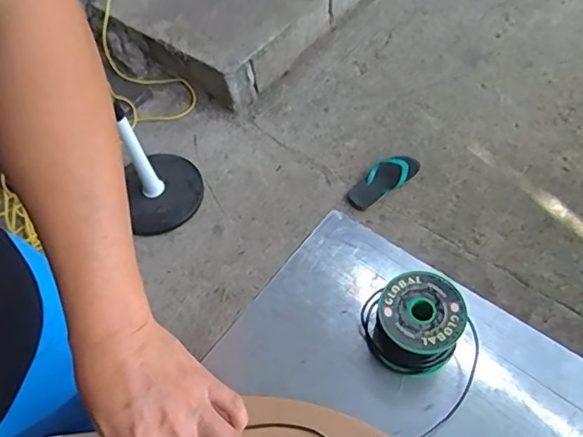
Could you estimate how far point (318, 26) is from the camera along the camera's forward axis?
1758 mm

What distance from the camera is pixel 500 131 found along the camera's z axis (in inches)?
62.18

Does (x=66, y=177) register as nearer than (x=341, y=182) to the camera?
Yes

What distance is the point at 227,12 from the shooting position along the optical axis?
1.640m

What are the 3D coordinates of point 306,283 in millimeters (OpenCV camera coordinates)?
(15, 64, 520)

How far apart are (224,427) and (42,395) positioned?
22.3 cm

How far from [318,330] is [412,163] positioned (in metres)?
1.089

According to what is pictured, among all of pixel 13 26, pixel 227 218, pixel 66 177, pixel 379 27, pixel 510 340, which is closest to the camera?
pixel 13 26

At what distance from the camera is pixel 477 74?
1.724 meters

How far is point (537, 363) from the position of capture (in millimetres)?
461

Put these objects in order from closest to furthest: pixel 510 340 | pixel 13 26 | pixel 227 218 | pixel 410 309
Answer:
pixel 13 26, pixel 410 309, pixel 510 340, pixel 227 218

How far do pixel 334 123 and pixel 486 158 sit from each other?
465 mm

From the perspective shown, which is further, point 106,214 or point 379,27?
point 379,27

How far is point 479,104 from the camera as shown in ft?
5.417

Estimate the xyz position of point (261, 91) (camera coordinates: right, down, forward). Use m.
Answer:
(-0.095, -0.410, 1.705)

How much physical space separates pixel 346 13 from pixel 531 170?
84.8 cm

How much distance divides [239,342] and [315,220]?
0.976m

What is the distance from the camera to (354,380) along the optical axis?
464 millimetres

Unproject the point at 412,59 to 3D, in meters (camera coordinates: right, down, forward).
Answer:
(0.398, -0.524, 1.731)

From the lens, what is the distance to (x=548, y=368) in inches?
18.03

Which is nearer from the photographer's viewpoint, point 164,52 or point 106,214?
point 106,214

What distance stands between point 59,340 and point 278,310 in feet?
0.727

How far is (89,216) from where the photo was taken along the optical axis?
361 millimetres
